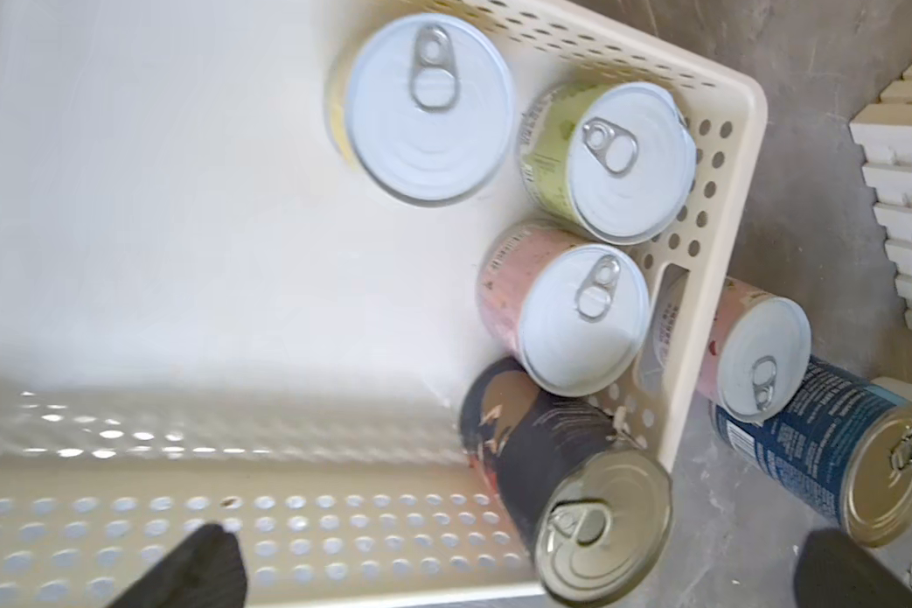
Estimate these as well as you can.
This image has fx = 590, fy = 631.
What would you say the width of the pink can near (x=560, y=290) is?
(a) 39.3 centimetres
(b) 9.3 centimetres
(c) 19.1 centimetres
b
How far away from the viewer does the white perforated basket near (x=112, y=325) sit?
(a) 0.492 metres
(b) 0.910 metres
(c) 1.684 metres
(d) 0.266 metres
d
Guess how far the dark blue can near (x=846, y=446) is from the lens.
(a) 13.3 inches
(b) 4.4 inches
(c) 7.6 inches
a
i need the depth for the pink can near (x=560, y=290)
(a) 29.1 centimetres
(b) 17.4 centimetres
a
